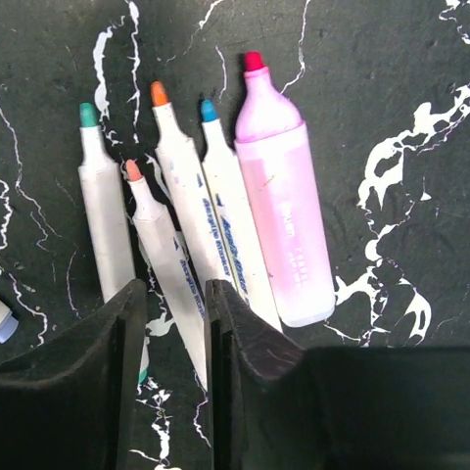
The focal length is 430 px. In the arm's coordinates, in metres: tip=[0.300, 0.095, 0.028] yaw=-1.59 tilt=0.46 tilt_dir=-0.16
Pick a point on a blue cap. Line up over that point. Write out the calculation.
Blue cap: at (3, 333)
Spot straight below the gripper: (173, 273)
Offset right in the image ≈ -0.064 m
Offset up in the image ≈ -0.020 m
Image right, in the arm's axes = (cos(yaw), sin(yaw)) = (cos(-1.59), sin(-1.59)) = (-0.019, -1.000)
Image up, in the arm's axes = (-sin(yaw), cos(yaw)) = (1.000, -0.019)
Move = offset right × image right + offset up × image up = -0.064 × (-0.019, -1.000) + (-0.020) × (1.000, -0.019) = (-0.019, 0.064) m
Goal = tip + move = (0.300, 0.095) + (-0.019, 0.064) = (0.281, 0.159) m
Distance to move = √((-0.019)² + 0.064²) = 0.067 m
Already lined up (within 0.02 m)? 0.067 ≥ 0.02, so no
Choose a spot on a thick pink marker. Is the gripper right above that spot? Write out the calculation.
Thick pink marker: at (271, 127)
Spot straight below the gripper: (173, 273)
Offset right in the image ≈ 0.032 m
Offset up in the image ≈ 0.055 m
Image right, in the arm's axes = (cos(yaw), sin(yaw)) = (cos(-1.59), sin(-1.59)) = (-0.019, -1.000)
Image up, in the arm's axes = (-sin(yaw), cos(yaw)) = (1.000, -0.019)
Move = offset right × image right + offset up × image up = 0.032 × (-0.019, -1.000) + 0.055 × (1.000, -0.019) = (0.054, -0.033) m
Goal = tip + move = (0.300, 0.095) + (0.054, -0.033) = (0.354, 0.062) m
Distance to move = √(0.054² + (-0.033)²) = 0.063 m
Lined up (within 0.02 m)? 0.063 ≥ 0.02, so no
